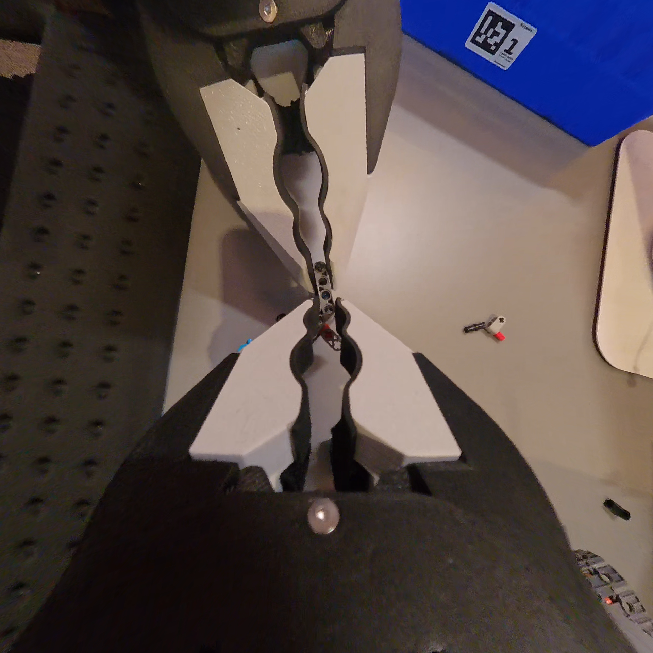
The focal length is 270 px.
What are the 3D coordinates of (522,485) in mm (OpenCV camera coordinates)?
(42, 34, 58)

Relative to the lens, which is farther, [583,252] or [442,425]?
[583,252]

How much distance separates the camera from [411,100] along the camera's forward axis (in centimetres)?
22.8

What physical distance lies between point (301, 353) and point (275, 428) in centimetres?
3.5

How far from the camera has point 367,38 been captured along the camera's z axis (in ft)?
0.329

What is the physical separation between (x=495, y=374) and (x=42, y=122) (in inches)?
13.90

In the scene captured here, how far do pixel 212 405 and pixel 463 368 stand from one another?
0.200 meters

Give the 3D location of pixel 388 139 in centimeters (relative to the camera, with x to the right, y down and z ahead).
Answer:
(5.0, -15.2, 22.3)

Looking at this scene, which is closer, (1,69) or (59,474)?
(59,474)

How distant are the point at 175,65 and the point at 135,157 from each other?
9.9 centimetres

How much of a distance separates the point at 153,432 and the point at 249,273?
14.6 centimetres

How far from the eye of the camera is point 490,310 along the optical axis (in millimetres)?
225

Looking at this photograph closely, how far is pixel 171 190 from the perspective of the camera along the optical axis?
0.593ft

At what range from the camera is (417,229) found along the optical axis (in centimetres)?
22.1

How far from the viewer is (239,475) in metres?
0.061

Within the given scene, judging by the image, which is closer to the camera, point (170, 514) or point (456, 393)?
point (170, 514)

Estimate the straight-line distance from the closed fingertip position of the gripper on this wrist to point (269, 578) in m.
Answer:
0.123

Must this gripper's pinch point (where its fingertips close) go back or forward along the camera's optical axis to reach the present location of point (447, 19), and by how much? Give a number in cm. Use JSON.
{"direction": "forward", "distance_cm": 5.7}

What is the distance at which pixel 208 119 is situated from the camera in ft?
0.362

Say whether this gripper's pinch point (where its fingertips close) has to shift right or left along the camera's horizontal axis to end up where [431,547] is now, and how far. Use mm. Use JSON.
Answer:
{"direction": "right", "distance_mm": 17}

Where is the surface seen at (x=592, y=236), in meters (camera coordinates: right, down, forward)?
(0.237, -0.081, 0.244)

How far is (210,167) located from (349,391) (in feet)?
0.369

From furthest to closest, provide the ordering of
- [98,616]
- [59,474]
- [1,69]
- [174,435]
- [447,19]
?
[1,69] > [447,19] > [59,474] > [174,435] > [98,616]

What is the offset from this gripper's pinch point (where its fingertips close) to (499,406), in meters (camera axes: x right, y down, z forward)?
(0.137, 0.079, 0.067)

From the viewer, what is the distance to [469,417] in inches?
2.85

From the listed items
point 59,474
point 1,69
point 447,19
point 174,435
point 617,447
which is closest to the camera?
point 174,435

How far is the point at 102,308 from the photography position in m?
0.164
